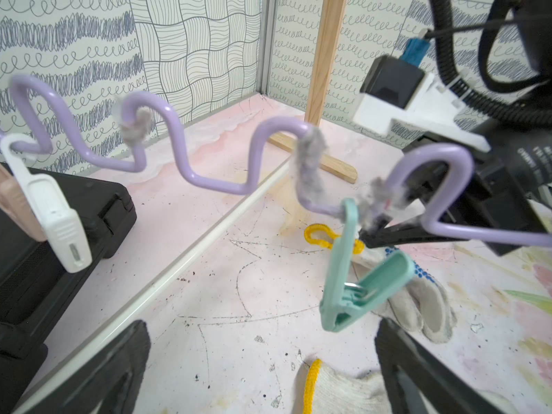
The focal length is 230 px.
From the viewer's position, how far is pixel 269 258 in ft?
1.028

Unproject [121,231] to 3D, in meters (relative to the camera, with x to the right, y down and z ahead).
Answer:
(-0.194, 0.028, 0.280)

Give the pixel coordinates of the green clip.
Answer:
(337,272)

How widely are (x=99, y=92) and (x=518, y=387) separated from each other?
65.1 centimetres

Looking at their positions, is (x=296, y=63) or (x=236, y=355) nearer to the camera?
(x=236, y=355)

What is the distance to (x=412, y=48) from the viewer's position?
16.1 centimetres

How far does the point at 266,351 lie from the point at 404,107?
0.781 ft

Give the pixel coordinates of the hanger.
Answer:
[437, 148]

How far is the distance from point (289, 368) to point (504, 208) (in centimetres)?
21.4

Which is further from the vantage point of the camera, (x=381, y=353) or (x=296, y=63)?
(x=296, y=63)

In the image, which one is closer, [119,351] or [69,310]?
[119,351]

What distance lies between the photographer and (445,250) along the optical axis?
0.370 meters

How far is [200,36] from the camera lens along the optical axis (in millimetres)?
484

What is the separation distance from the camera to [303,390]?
8.81 inches

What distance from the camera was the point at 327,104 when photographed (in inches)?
27.05

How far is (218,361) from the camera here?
0.227 m

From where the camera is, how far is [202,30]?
482 mm

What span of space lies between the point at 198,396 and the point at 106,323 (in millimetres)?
118

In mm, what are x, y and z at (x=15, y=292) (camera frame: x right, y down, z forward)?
(-238, 73, 199)
